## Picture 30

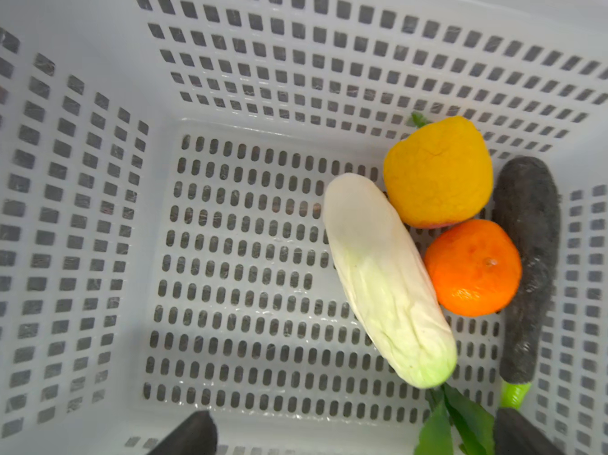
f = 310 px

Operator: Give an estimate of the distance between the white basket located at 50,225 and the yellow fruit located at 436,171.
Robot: Around 20.1 centimeters.
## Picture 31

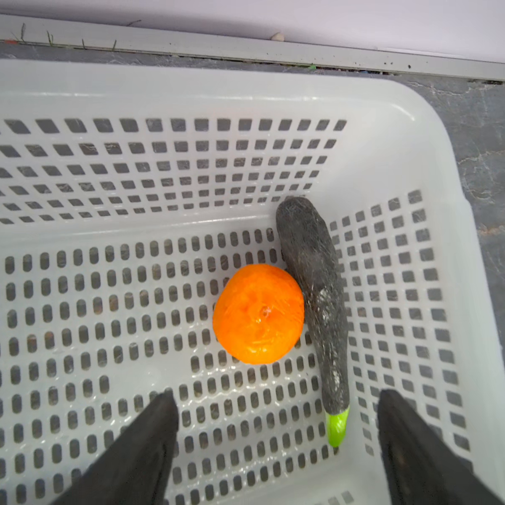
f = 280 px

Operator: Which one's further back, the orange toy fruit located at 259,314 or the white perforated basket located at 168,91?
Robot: The orange toy fruit sits farther back.
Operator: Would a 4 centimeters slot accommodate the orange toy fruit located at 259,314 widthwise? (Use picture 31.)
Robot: No
